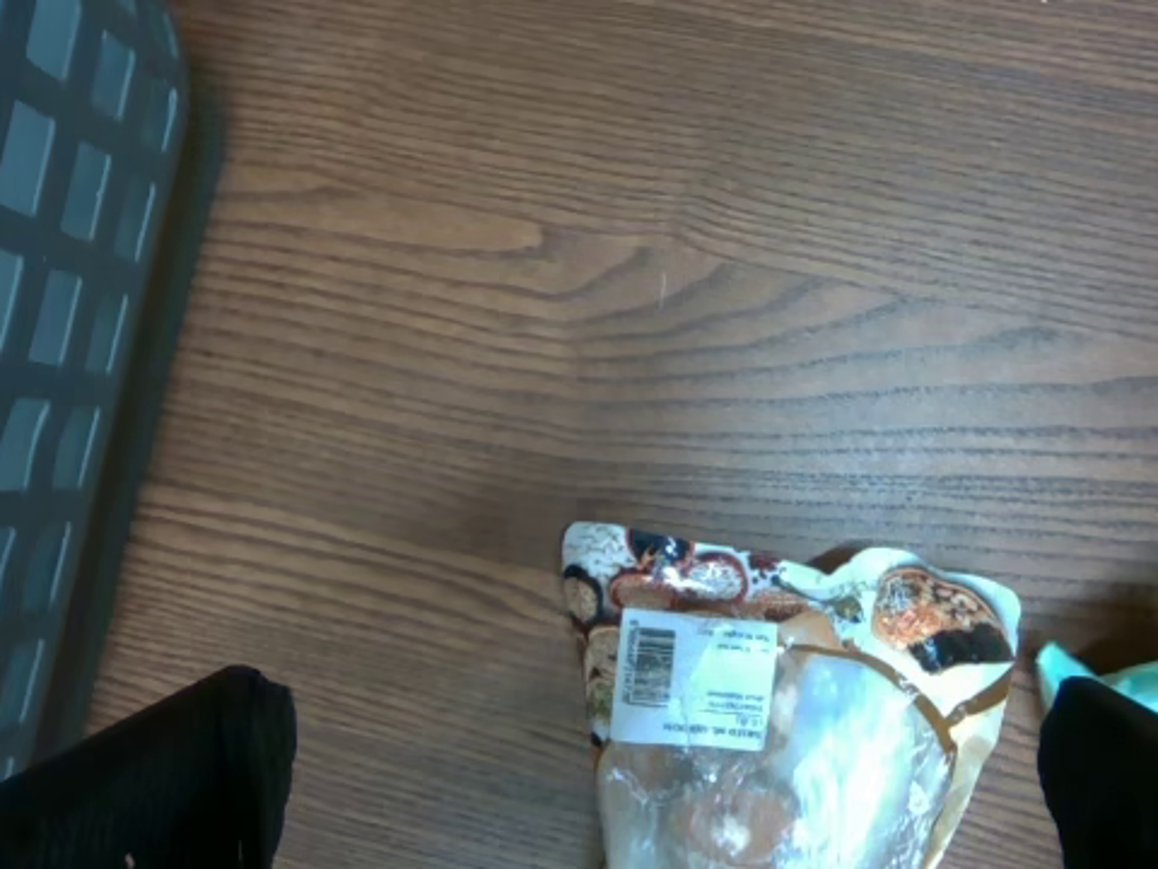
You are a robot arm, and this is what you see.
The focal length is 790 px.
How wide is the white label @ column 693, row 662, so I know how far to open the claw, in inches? 1.8 inches
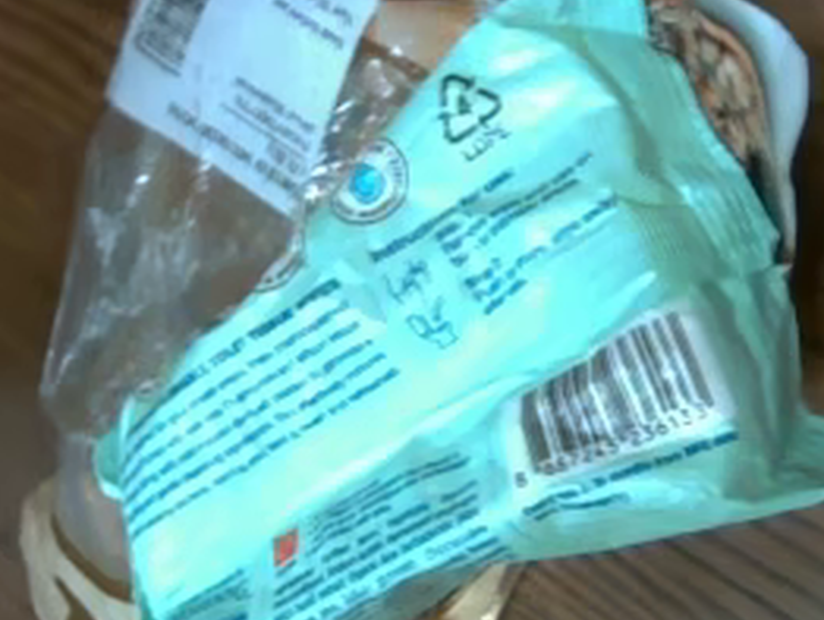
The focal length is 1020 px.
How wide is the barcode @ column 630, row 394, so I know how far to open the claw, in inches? 0.5 inches
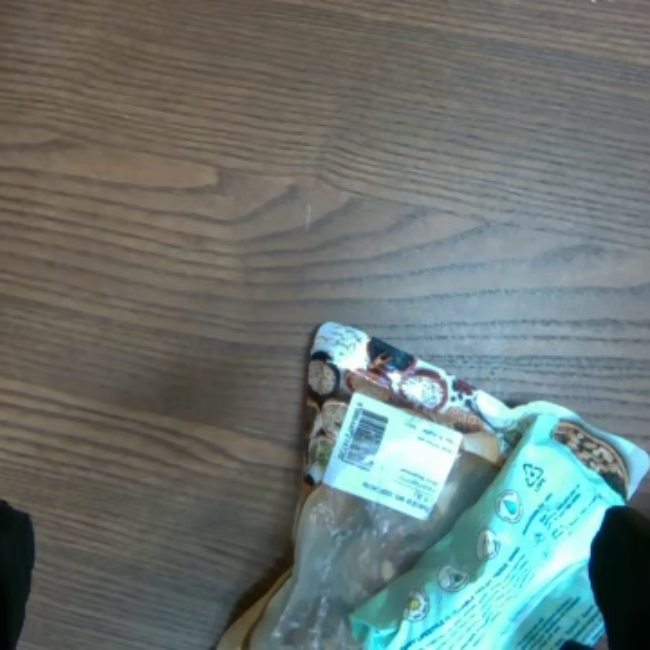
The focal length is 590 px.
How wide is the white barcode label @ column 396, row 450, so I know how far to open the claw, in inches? 1.9 inches
